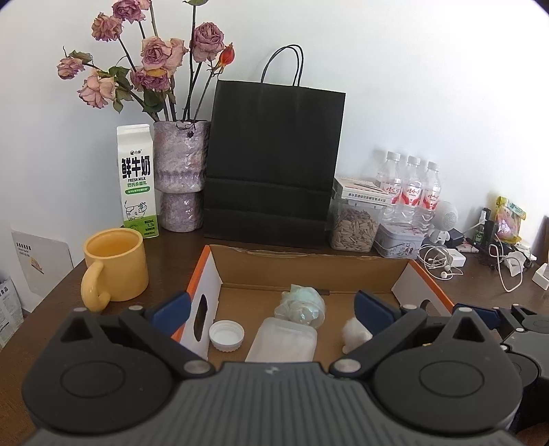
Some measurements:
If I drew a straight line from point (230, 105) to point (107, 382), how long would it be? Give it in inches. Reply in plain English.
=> The Euclidean distance from point (230, 105) to point (107, 382) measures 19.0 in.
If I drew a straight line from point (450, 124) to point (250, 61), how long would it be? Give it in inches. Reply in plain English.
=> The Euclidean distance from point (450, 124) to point (250, 61) measures 21.3 in.
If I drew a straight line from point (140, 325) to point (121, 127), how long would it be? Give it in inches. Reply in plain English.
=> The Euclidean distance from point (140, 325) to point (121, 127) measures 18.4 in.
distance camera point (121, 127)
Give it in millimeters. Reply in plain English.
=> The range from the camera to point (121, 127) is 403 mm.
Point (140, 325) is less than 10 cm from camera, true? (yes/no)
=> yes
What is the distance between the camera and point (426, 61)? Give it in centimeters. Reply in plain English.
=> From where the picture was taken, point (426, 61) is about 46.6 cm away.
